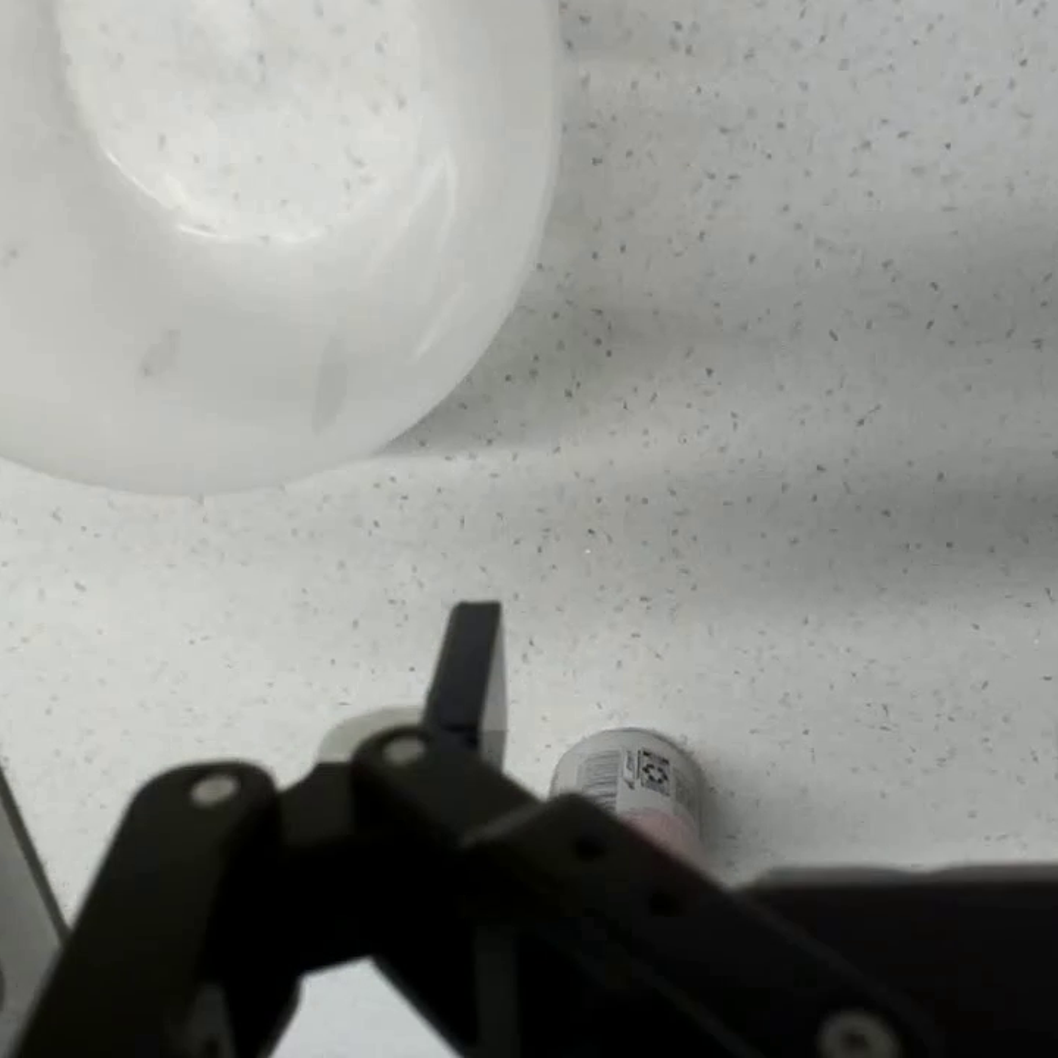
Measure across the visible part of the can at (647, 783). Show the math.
True span ≈ 5.2 cm
Opposite edges: (571, 748), (701, 809)
Span in the image = √((701 − 571)² + (809 − 748)²) = 144 px
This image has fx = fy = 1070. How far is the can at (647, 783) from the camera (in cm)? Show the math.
Distance = focal length × true span / span in the image = 1070 × 5.2 / 144 = 38.6 cm
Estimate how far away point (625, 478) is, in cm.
35.6
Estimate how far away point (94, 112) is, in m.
0.314
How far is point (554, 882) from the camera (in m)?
0.086
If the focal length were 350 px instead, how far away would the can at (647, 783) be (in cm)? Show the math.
Distance = focal length × true span / span in the image = 350 × 5.2 / 144 = 12.6 cm
